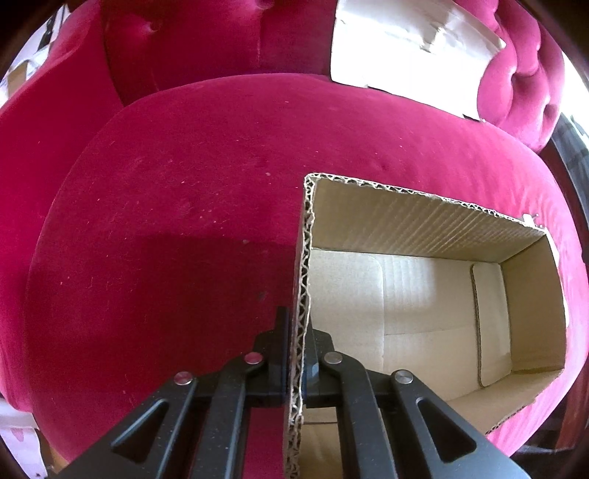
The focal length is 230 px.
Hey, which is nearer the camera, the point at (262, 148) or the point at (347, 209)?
The point at (347, 209) is in front.
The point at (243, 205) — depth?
Roughly 15.7 centimeters from the viewpoint.
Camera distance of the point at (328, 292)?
I'd say 13.4 centimeters.
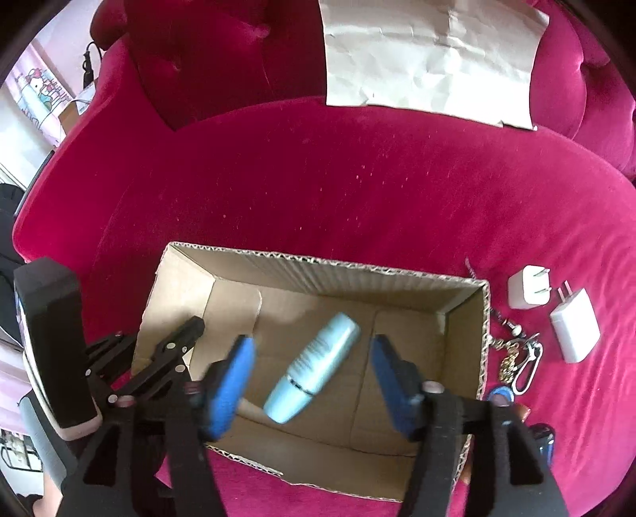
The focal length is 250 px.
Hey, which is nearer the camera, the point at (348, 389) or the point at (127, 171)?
The point at (348, 389) is in front.
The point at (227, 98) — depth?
Roughly 33.1 centimeters from the viewpoint.
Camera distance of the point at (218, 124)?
I'd say 32.1 centimeters.
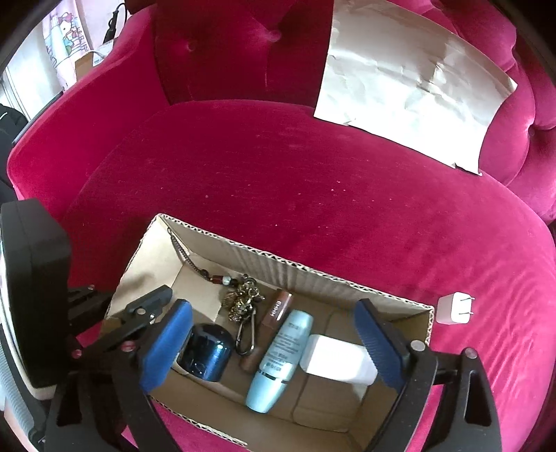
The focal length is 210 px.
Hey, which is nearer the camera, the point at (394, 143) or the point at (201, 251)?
The point at (201, 251) is in front.
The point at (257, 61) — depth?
Roughly 27.8 centimeters from the viewpoint.
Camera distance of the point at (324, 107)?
I'd say 27.4 centimeters.
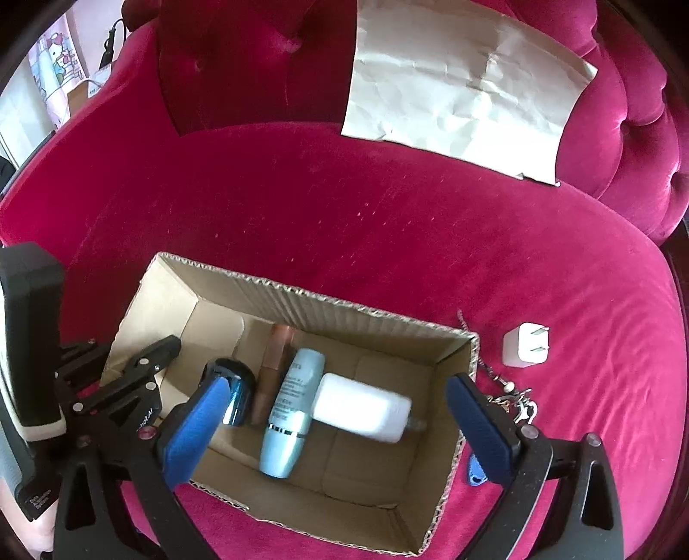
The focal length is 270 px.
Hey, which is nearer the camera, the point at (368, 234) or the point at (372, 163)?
The point at (368, 234) is in front.
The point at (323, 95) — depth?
Roughly 30.0 centimeters from the viewpoint.
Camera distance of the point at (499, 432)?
I'd say 6.5 centimeters.
